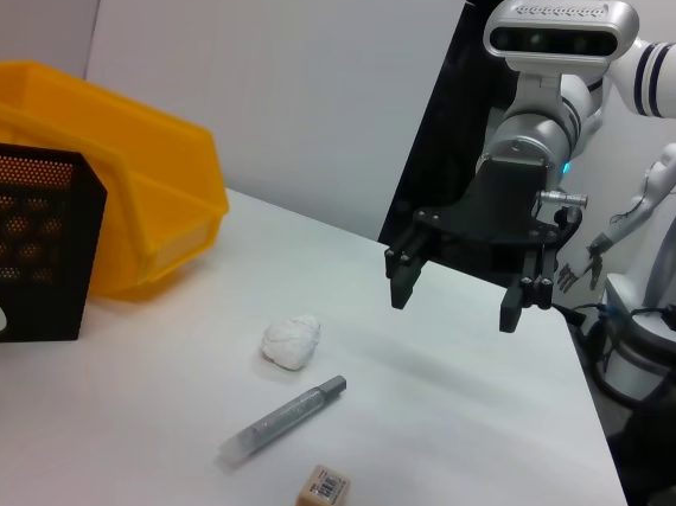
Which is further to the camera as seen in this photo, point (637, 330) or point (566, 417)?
point (637, 330)

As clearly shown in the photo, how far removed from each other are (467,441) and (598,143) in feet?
7.809

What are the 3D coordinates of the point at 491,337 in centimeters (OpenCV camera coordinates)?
(15.1, 8.3, 71.4)

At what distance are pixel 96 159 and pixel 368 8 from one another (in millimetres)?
444

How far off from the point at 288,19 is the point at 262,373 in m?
0.476

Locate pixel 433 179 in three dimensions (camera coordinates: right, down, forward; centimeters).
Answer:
(27.1, -20.9, 205.4)

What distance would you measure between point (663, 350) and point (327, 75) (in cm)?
209.9

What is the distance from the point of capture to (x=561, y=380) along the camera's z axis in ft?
2.206

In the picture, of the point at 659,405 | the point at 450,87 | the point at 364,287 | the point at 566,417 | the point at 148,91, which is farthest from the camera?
the point at 450,87

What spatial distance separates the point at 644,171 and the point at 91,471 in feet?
8.800

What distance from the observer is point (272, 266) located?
27.74 inches

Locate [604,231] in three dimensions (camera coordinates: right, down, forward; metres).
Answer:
(0.935, -0.075, 2.570)

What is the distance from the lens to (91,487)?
0.374m

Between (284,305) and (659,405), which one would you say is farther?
(659,405)

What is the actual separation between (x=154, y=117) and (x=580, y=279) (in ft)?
8.108

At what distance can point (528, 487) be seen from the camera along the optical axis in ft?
1.640

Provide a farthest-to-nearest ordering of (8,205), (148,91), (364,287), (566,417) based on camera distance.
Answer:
1. (148,91)
2. (364,287)
3. (566,417)
4. (8,205)

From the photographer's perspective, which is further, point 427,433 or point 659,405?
point 659,405

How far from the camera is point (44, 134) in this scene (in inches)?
19.78

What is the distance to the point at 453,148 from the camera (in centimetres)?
203.7

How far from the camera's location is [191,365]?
1.651 feet

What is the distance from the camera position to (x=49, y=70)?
64.0 centimetres

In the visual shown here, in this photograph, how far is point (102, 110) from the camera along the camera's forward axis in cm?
63.0
